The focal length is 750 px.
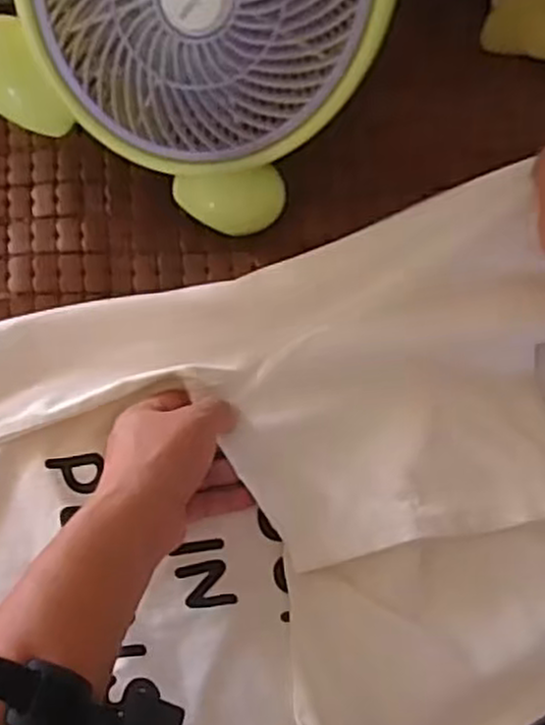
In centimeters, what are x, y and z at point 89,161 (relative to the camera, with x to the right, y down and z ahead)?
(-13.6, -14.0, 58.8)

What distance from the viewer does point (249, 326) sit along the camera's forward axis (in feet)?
1.675

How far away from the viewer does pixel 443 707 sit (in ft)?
1.523

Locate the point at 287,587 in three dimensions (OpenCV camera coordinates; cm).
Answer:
(1.0, 14.9, 48.6)

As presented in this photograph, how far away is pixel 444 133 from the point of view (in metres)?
0.634

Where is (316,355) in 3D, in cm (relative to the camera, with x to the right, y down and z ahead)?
(2.6, 0.0, 51.0)

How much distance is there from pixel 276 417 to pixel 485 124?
0.942 ft

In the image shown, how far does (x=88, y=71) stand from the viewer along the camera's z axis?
0.498 metres

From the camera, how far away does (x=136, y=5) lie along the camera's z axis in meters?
0.475

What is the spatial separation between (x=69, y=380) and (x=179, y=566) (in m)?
0.145

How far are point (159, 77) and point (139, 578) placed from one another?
0.974ft

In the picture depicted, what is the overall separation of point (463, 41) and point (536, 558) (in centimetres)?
38.6

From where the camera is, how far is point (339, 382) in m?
0.511

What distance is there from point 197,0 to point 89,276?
18.0 cm

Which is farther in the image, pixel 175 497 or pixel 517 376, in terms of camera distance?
pixel 517 376

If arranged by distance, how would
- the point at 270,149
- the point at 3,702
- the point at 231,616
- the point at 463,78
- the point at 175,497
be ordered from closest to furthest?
1. the point at 3,702
2. the point at 175,497
3. the point at 231,616
4. the point at 270,149
5. the point at 463,78

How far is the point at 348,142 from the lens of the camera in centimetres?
60.2

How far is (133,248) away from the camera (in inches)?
22.23

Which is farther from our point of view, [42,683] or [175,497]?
[175,497]

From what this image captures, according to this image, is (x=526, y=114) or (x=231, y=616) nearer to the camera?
(x=231, y=616)

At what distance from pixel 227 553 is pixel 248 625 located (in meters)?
0.051

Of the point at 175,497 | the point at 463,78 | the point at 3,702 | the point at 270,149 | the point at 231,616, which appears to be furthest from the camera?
the point at 463,78

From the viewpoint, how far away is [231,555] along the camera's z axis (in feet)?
1.621
